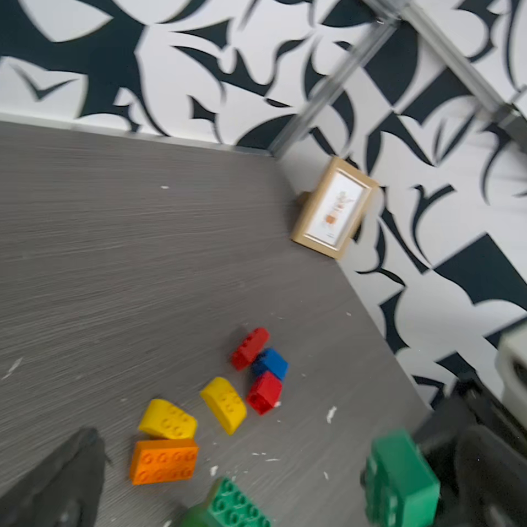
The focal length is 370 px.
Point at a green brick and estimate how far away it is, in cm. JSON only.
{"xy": [402, 486], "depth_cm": 17.4}
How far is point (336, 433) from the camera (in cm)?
58.4
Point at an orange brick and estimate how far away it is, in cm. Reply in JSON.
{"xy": [163, 458], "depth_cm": 38.0}
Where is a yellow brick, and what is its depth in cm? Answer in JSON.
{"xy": [222, 399], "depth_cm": 46.9}
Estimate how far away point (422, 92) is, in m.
0.816
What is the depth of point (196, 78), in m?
0.701
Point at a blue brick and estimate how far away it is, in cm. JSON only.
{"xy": [270, 360], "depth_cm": 54.0}
